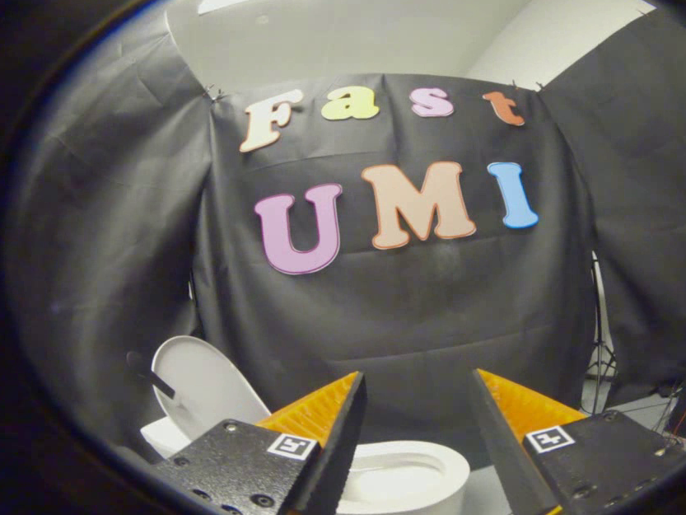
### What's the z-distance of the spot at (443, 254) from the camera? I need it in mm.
~737 mm

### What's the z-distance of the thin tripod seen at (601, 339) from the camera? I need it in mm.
~651 mm

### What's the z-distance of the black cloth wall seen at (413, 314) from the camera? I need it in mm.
~713 mm

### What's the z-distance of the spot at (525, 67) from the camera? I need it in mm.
~1044 mm

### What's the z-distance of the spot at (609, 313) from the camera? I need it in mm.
~652 mm

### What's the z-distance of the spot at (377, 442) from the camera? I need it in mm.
~648 mm

